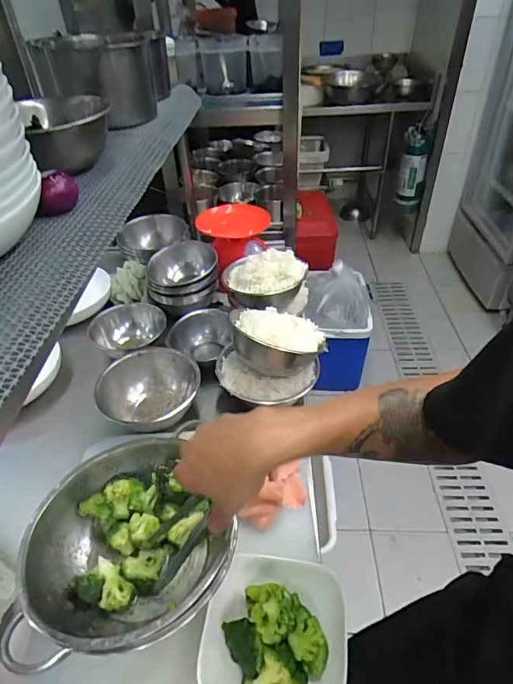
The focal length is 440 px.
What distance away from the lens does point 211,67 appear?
1153 mm

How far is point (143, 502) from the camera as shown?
1.821 ft

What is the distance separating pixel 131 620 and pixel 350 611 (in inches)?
46.08

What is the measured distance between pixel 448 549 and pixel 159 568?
1319 mm

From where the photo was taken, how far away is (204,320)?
0.910 m

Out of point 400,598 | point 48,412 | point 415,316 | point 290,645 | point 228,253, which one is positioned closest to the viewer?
point 290,645

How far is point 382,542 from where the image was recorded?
1.499 meters

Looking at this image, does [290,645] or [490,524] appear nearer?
[290,645]

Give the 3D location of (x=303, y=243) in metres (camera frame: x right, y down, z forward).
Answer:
(0.235, -0.496, 2.240)

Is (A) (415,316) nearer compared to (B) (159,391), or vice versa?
(B) (159,391)

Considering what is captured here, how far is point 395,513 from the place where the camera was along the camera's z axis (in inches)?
60.09

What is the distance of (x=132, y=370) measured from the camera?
816 mm

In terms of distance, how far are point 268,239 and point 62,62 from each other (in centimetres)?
74.0

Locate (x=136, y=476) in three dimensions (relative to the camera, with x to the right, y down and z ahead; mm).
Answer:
(-163, 183, 597)

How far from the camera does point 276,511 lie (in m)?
0.593

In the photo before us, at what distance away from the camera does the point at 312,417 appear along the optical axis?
1.251ft

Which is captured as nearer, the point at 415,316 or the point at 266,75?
the point at 266,75

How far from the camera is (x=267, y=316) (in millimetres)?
751

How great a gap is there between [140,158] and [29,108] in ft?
0.447

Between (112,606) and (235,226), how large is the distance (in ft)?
2.579

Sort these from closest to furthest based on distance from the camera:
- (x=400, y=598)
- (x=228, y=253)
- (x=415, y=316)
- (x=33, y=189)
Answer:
(x=33, y=189)
(x=228, y=253)
(x=400, y=598)
(x=415, y=316)

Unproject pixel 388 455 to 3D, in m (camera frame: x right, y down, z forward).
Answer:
(0.119, 0.102, 0.398)

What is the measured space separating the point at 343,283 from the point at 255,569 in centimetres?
147.3
